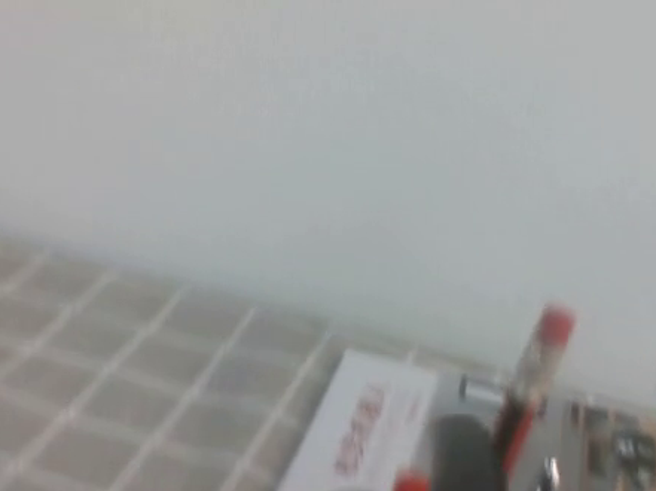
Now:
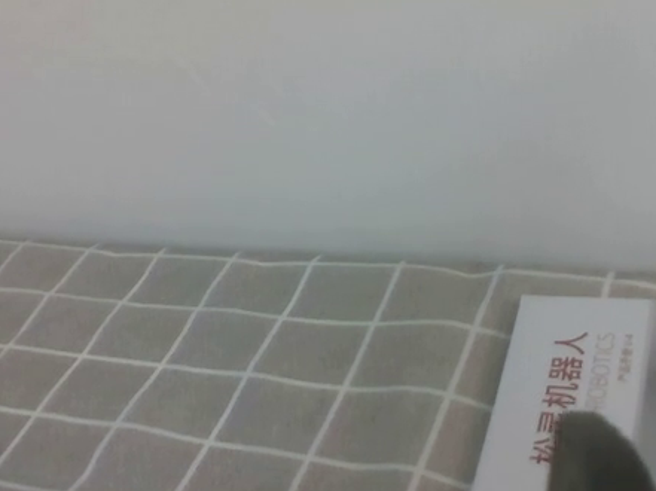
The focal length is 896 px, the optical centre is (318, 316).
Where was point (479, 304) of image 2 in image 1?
[311, 351]
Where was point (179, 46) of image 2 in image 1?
[112, 89]
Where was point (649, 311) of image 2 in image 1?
[437, 379]
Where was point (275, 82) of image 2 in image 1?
[186, 138]
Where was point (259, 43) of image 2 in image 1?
[181, 104]
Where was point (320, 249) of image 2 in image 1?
[186, 284]
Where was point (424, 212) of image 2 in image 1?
[281, 270]
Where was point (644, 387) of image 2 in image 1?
[423, 432]
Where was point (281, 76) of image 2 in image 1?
[193, 135]
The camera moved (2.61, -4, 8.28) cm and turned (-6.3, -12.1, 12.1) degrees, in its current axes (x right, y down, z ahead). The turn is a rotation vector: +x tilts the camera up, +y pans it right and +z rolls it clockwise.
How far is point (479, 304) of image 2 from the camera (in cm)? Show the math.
In image 1: (311, 351)
Lens distortion: small
Corrected for the turn = (311, 351) rotated by (6.3, 12.1, -12.1) degrees = (499, 233)
Parallax in y = 233 - 304 = -71 px
Pixels from centre = 233 - 316 = -83 px
Depth = (focal length · move down - pixels from centre · move ahead) / parallax = (896 · (-4) - (-83) · 8.28) / (-71) = (-3584 - (-687.24)) / (-71) = -2896.76 / (-71) = 40.8 cm
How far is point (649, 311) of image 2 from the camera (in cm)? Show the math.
In image 1: (437, 379)
Lens distortion: small
Corrected for the turn = (437, 379) rotated by (6.3, 12.1, -12.1) degrees = (638, 233)
Parallax in y = 233 - 311 = -78 px
Pixels from centre = 233 - 316 = -83 px
Depth = (focal length · move down - pixels from centre · move ahead) / parallax = (896 · (-4) - (-83) · 8.28) / (-78) = (-3584 - (-687.24)) / (-78) = -2896.76 / (-78) = 37.1 cm
